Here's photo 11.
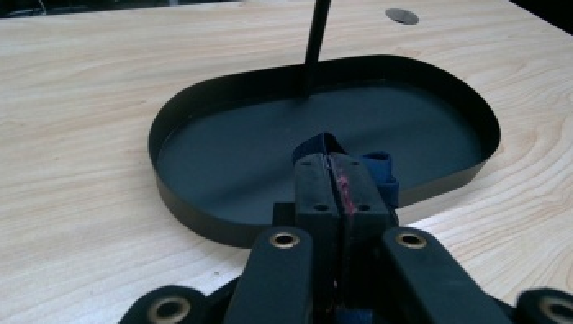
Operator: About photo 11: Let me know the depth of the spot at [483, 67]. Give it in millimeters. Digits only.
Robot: 434
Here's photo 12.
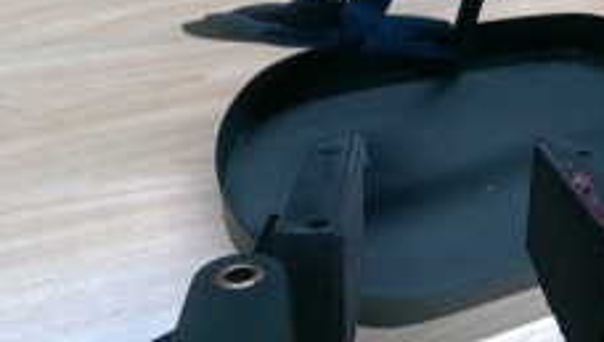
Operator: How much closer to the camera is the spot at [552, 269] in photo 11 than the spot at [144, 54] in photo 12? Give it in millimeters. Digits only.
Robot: 99
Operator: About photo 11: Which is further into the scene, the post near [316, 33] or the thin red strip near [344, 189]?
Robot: post
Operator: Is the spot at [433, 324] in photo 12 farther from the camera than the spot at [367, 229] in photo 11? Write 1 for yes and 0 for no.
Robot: 1
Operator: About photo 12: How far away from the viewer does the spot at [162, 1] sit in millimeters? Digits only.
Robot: 378
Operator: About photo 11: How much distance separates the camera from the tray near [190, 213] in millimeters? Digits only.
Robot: 220
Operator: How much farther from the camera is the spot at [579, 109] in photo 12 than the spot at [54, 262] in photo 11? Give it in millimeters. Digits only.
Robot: 120
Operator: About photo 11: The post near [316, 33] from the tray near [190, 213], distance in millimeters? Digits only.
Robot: 175
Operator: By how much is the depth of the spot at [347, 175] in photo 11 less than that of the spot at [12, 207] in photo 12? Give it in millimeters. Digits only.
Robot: 186
